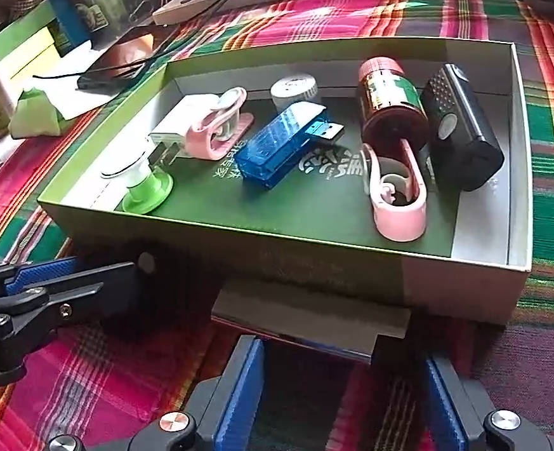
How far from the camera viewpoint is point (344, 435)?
0.111 m

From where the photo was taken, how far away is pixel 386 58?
192 mm

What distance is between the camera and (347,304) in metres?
0.131

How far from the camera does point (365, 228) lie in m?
0.159

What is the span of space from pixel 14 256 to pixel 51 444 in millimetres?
235

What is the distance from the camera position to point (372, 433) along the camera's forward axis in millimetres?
108

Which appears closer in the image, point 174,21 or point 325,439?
point 325,439

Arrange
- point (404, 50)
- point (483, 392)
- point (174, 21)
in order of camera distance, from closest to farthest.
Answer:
point (483, 392) → point (404, 50) → point (174, 21)

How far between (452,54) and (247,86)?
0.139 meters

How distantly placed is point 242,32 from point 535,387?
38.2 centimetres

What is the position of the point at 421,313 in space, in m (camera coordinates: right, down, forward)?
(0.050, 0.031, 0.127)

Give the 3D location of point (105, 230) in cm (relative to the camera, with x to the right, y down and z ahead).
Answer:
(-8.6, 0.2, 18.2)

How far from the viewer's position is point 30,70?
20.06 inches

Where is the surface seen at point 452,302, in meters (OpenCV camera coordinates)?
(0.056, 0.024, 0.114)

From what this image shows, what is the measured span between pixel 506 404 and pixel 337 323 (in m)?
0.063

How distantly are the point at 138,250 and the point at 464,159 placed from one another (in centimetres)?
14.2

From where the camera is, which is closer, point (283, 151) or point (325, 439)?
point (325, 439)

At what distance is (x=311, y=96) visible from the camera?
8.44 inches

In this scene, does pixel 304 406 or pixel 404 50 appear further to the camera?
pixel 404 50

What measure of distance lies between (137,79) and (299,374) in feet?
1.157

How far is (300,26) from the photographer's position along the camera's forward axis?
0.329 metres

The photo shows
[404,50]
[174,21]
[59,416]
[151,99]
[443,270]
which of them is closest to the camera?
[443,270]

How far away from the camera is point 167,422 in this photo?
7.9 centimetres
